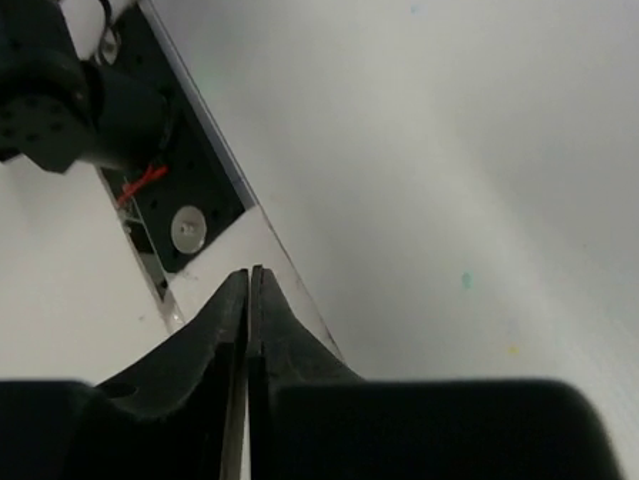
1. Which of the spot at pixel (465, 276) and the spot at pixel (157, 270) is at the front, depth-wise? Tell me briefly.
The spot at pixel (465, 276).
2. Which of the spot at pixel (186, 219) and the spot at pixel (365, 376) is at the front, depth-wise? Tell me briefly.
The spot at pixel (365, 376).
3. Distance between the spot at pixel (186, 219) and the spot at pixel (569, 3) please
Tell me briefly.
Estimated: 23.5 cm.
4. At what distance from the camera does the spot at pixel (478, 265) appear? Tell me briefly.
Around 25.2 cm.
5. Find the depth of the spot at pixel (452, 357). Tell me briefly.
Maybe 25.6 cm.
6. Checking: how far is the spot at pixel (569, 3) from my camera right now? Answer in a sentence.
That's 23.7 cm.
